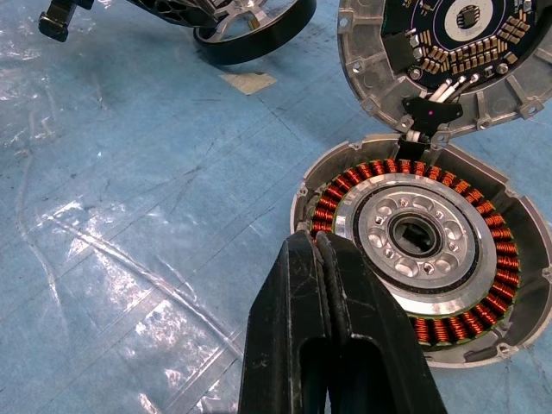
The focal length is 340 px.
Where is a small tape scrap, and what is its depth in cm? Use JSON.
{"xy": [247, 82], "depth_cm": 22.3}
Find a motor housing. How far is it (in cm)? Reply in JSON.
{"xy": [423, 241], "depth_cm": 13.4}
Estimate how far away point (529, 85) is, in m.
0.13
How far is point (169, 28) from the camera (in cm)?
25.8
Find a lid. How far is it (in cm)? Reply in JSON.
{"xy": [448, 51], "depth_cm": 13.3}
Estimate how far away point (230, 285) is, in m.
0.15
